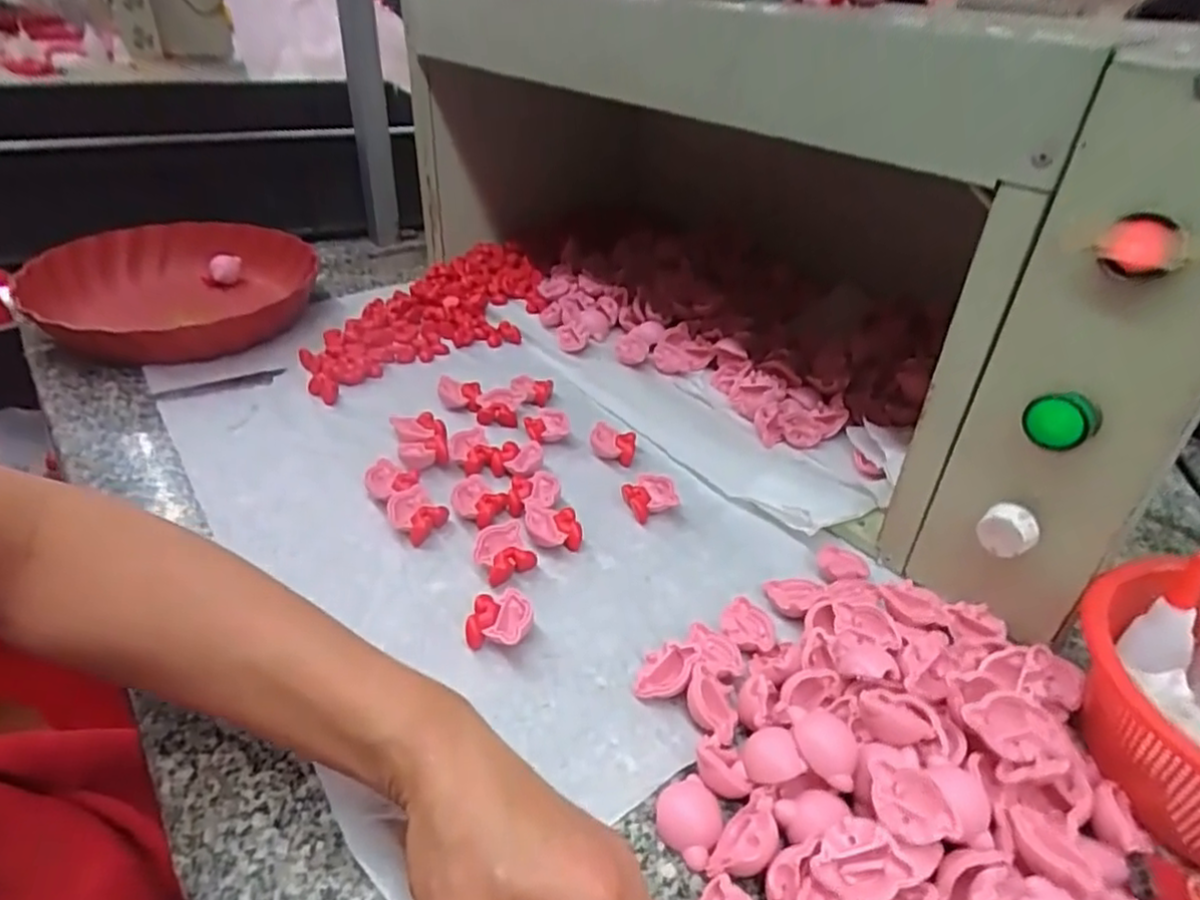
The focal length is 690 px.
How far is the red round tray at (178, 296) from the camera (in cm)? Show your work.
Endpoints: (13, 300), (318, 269)
Actual size ~ 28.7 cm
Size in pixels = sqrt((318 - 13)**2 + (300 - 269)**2) = 307 px
Distance from the camera = focal length * actual size / size in pixels = 690 * 28.7 / 307 = 64.5 cm
